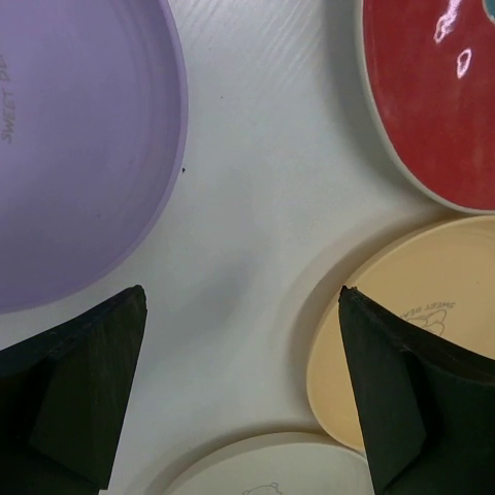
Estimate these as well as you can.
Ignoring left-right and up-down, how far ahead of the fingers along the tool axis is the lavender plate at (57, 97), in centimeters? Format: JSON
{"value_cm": 8.9}
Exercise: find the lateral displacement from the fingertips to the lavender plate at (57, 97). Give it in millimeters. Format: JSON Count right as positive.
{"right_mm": -85}
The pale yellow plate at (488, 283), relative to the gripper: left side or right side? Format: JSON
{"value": "right"}
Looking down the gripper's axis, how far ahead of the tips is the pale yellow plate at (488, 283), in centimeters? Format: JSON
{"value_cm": 8.2}
